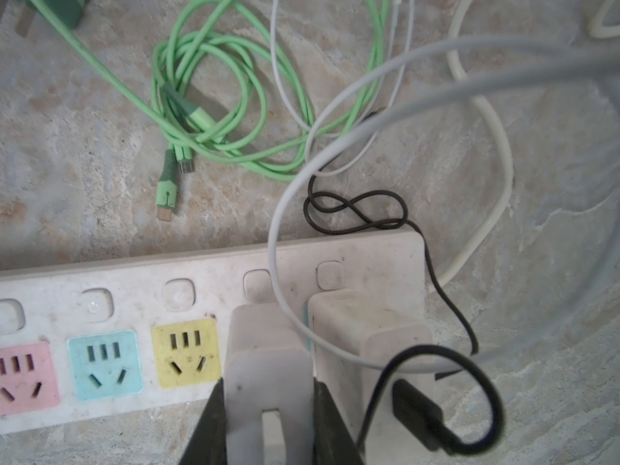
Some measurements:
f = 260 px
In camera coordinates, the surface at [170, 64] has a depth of 142 millimetres.
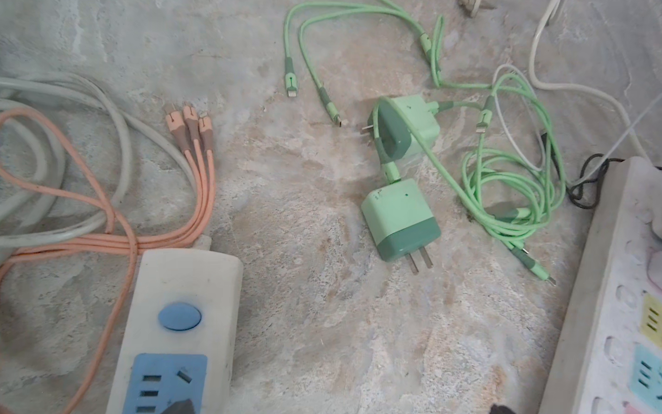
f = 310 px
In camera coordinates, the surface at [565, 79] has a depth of 363 millimetres.
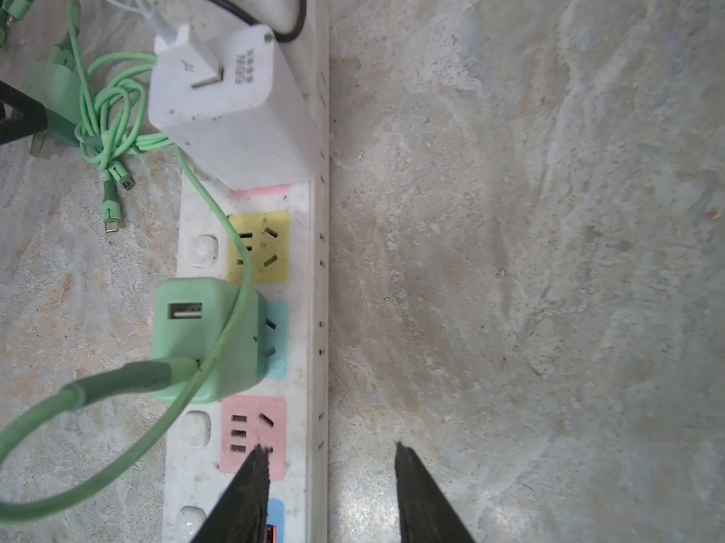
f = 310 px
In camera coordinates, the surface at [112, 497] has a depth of 173 millimetres.
